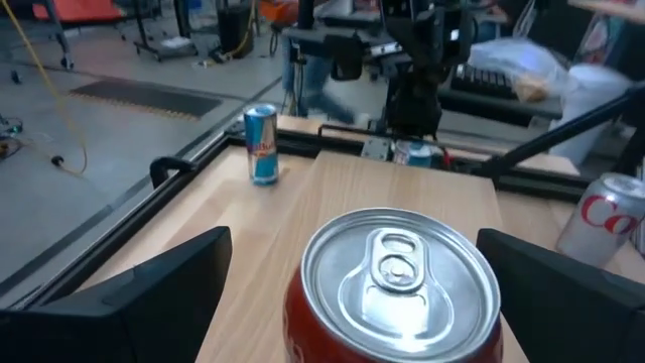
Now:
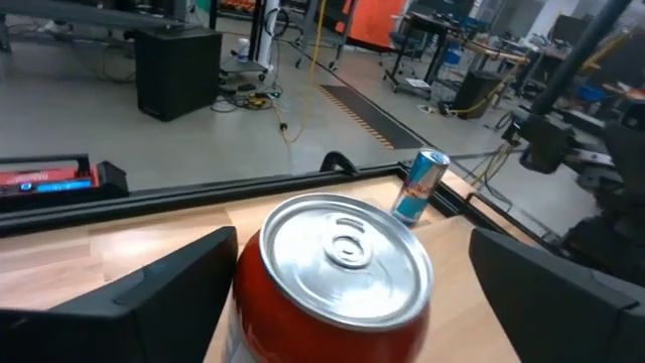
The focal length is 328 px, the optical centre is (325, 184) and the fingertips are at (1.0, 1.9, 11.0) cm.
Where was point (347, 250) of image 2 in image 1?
[397, 272]
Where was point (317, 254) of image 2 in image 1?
[365, 285]
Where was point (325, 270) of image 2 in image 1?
[377, 302]
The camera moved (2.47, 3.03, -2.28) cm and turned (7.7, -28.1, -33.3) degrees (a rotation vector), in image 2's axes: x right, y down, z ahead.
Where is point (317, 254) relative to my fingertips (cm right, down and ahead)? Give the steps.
In image 1: (365, 285)
Lens distortion: small
With the camera's turn undone = (365, 285) rotated by (-7.7, 28.1, 33.3) degrees = (454, 412)
Parallax in y = 412 - 254 = 158 px
Pixels from centre = 412 - 184 = 228 px
Depth = (focal length · move down - pixels from centre · move ahead) / parallax = (328 · 3.03 - 228 · (-2.28)) / 158 = (993.84 - (-519.84)) / 158 = 1513.68 / 158 = 9.6 cm
Right of the camera = (x - centre x) · depth / focal length = (317 - 325) · 9.6 / 328 = -0.2 cm
Down from the camera = (y - centre y) · depth / focal length = (254 - 184) · 9.6 / 328 = 2.0 cm
Offset = (right, down, depth) - fingertips = (-0.2, 2.0, 9.6) - (1.0, 1.9, 11.0) = (-1.2, 0.1, -1.4) cm
Is that point where the fingertips would close? yes
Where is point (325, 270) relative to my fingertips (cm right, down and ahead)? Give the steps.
In image 1: (377, 302)
Lens distortion: small
With the camera's turn undone = (377, 302) rotated by (-7.7, 28.1, 33.3) degrees = (456, 442)
Parallax in y = 442 - 270 = 172 px
Pixels from centre = 442 - 184 = 258 px
Depth = (focal length · move down - pixels from centre · move ahead) / parallax = (328 · 3.03 - 258 · (-2.28)) / 172 = (993.84 - (-588.24)) / 172 = 1582.08 / 172 = 9.2 cm
Right of the camera = (x - centre x) · depth / focal length = (325 - 325) · 9.2 / 328 = 0.0 cm
Down from the camera = (y - centre y) · depth / focal length = (270 - 184) · 9.2 / 328 = 2.4 cm
Offset = (right, down, depth) - fingertips = (0.0, 2.4, 9.2) - (1.0, 1.9, 11.0) = (-1.0, 0.5, -1.8) cm
Is that point where the fingertips would close? yes
